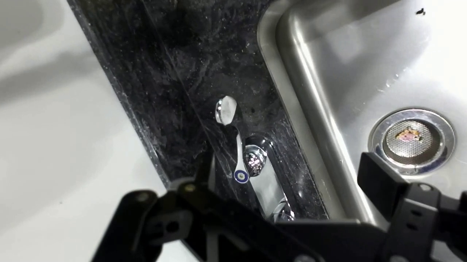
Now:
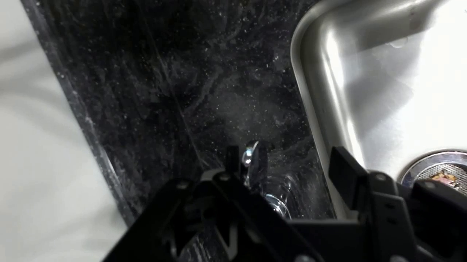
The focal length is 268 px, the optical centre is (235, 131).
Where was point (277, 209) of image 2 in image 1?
[260, 157]
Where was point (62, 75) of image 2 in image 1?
[106, 67]
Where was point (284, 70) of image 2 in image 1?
[254, 53]
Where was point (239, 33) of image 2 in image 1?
[221, 29]
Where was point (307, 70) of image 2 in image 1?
[283, 53]
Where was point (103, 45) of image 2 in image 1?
[129, 46]
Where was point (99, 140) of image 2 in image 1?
[131, 107]
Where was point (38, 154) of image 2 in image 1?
[97, 114]
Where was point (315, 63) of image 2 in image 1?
[289, 46]
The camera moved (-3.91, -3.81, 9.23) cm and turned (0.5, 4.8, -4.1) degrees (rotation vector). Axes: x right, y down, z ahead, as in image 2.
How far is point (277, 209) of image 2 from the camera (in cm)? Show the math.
Match in image 1: (260, 157)
Lens distortion: small
Corrected for the turn = (260, 157) rotated by (-0.5, -4.8, 4.1) degrees = (236, 160)
Disparity in y = 160 - 209 = -49 px
Pixels from centre = 160 - 131 = 29 px
Depth = (focal length * move down - pixels from centre * move ahead) / disparity = (268 * (-3.81) - 29 * 9.23) / (-49) = (-1021.08 - 267.67) / (-49) = -1288.75 / (-49) = 26.3 cm
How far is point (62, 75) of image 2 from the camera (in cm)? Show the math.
Match in image 1: (106, 67)
Lens distortion: small
Corrected for the turn = (106, 67) rotated by (-0.5, -4.8, 4.1) degrees = (83, 56)
Disparity in x = 83 - 62 = 21 px
Pixels from centre = 83 - 235 = -152 px
Depth = (focal length * move right - pixels from centre * move ahead) / disparity = (268 * (-3.91) - (-152) * 9.23) / 21 = (-1047.88 - (-1402.96)) / 21 = 355.08 / 21 = 16.9 cm
